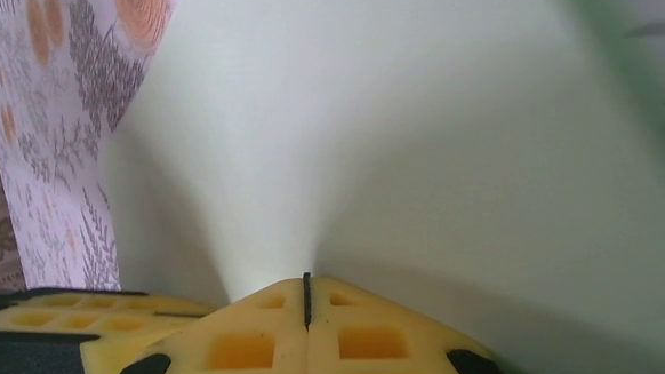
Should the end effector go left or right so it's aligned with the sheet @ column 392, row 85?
right
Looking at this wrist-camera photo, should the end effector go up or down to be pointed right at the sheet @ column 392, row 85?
up
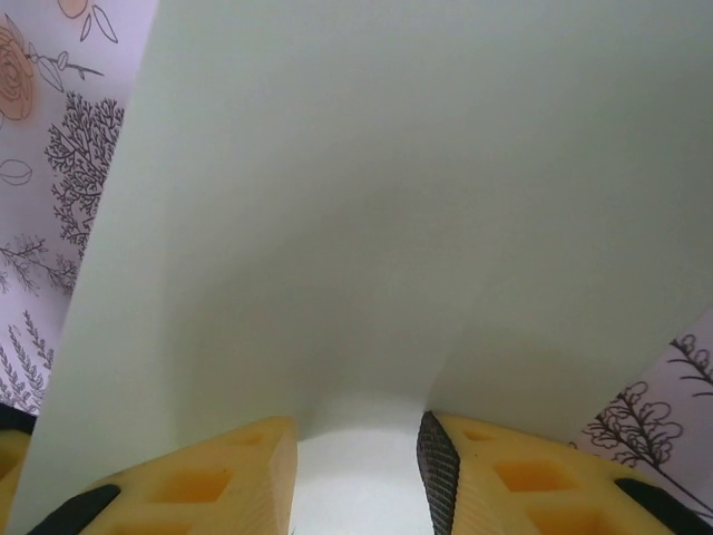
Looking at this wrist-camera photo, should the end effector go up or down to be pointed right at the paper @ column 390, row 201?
up
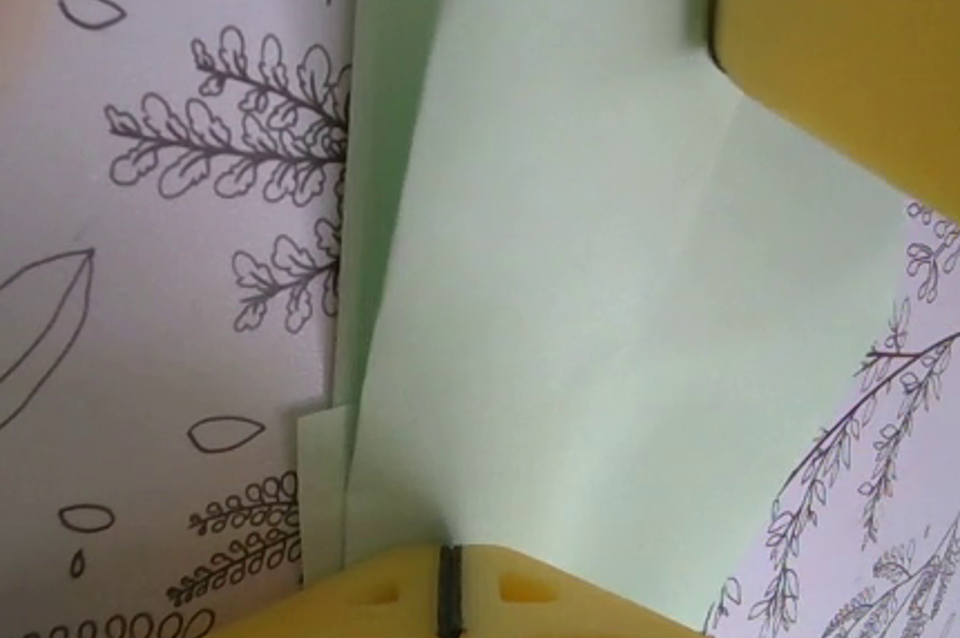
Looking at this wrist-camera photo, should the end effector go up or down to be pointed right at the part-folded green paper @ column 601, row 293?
up
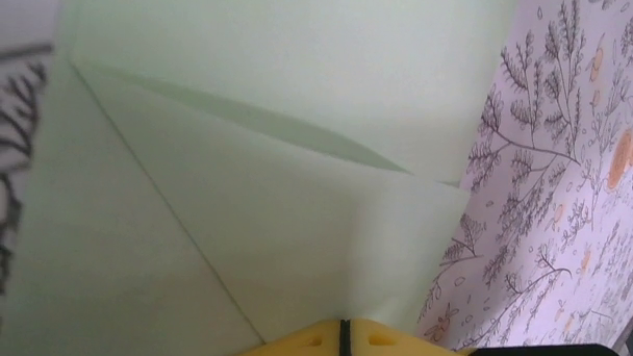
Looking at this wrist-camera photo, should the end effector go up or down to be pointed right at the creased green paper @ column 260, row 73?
up
